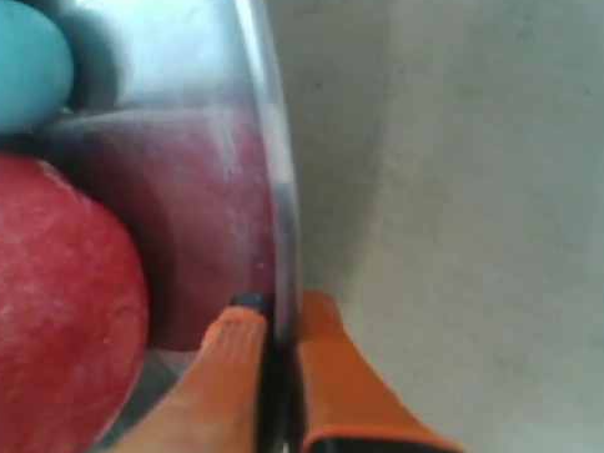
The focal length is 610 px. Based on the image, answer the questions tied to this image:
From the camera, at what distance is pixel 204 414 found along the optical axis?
77 mm

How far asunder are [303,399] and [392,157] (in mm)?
92

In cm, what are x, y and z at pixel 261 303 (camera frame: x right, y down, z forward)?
(-0.7, 1.4, 11.1)

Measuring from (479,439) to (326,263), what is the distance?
0.194 feet

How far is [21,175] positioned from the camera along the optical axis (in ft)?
0.427

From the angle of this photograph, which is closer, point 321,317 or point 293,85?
point 321,317

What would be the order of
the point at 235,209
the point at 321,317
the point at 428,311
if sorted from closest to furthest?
the point at 321,317 → the point at 235,209 → the point at 428,311

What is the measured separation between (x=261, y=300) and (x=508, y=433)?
84 millimetres

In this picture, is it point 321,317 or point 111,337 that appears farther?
point 111,337

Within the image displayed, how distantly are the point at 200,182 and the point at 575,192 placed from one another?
82 millimetres

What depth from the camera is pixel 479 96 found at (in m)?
0.146

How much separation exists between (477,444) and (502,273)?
4.7cm

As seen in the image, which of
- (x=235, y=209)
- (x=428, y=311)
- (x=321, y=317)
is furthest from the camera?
(x=428, y=311)

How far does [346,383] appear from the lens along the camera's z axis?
0.086 meters

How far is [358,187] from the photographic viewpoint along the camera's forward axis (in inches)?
6.57

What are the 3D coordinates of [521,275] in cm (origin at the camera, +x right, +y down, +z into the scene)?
(5.2, 1.1, 14.9)

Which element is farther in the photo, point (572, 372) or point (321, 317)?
point (572, 372)

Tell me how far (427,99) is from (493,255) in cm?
4.1

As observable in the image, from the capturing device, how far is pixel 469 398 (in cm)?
16.4

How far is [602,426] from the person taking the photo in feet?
0.478

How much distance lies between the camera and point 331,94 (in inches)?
6.49

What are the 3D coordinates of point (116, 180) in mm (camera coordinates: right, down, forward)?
(-44, -11, 143)

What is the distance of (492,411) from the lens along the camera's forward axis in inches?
6.35
